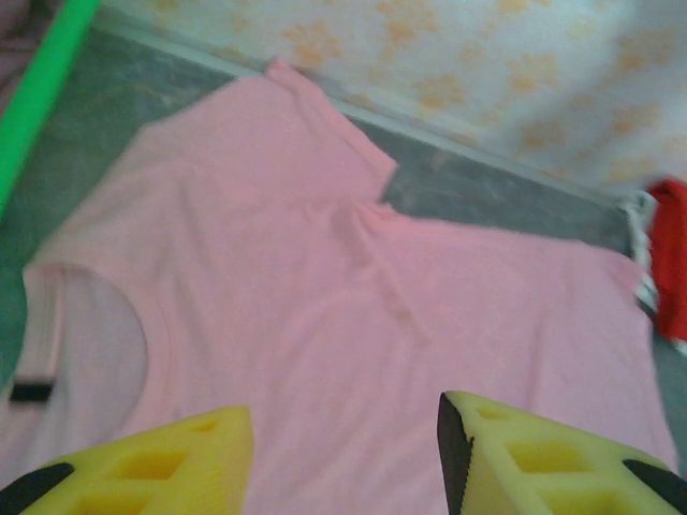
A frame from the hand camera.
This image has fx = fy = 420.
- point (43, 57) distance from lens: 24.0cm
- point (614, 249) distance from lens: 52.0cm
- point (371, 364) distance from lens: 34.9cm
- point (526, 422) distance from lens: 6.9cm
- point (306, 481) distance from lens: 29.9cm
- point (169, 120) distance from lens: 36.1cm
